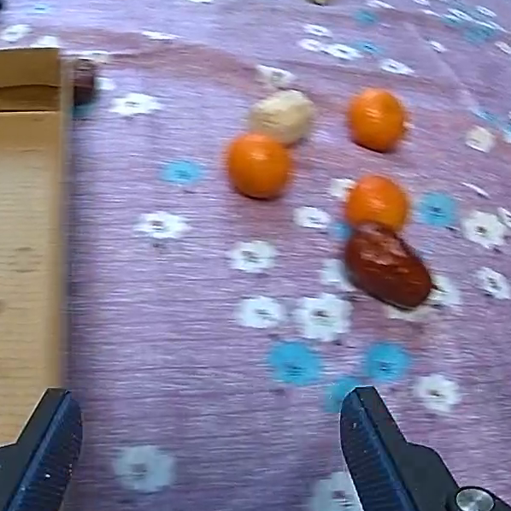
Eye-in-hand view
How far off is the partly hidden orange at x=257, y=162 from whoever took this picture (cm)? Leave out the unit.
24.5
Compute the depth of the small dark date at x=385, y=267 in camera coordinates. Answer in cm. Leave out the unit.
22.0
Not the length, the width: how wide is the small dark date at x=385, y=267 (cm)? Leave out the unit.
2.8
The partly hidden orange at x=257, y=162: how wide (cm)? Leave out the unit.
3.1
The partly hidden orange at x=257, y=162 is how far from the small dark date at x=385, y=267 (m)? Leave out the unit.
0.077
